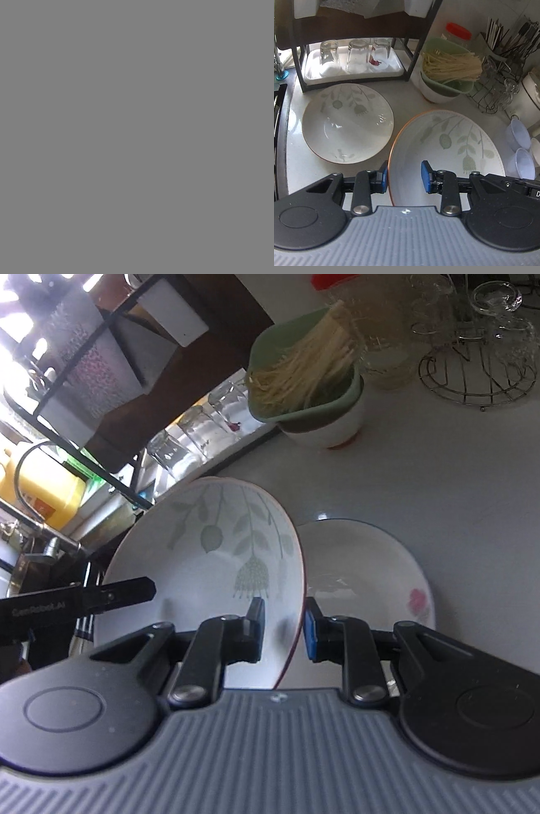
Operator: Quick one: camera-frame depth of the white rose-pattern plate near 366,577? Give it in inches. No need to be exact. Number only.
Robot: 10
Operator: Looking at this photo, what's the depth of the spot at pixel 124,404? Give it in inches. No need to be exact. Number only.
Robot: 16
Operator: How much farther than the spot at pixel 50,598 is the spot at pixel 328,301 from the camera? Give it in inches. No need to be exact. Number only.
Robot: 7
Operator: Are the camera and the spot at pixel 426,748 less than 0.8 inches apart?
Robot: No
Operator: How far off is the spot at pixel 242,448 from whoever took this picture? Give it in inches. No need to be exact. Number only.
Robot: 18
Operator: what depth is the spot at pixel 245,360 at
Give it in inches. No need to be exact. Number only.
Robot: 16
